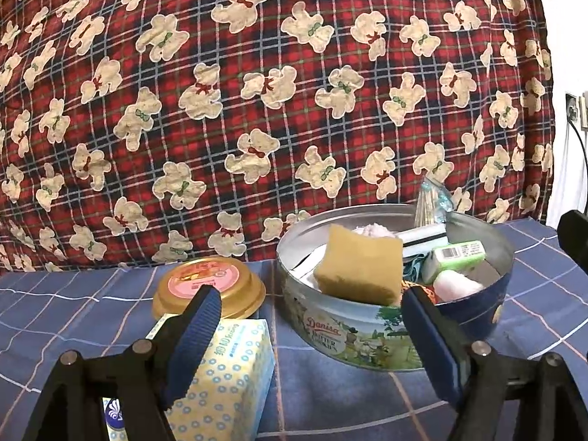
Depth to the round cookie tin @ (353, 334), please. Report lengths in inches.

7.8 inches

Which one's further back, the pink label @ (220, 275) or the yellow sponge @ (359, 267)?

the pink label

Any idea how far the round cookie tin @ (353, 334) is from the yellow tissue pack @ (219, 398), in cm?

11.1 centimeters

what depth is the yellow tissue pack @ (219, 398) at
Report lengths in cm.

12.5 centimeters

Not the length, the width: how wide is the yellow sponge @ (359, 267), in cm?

5.4 centimeters

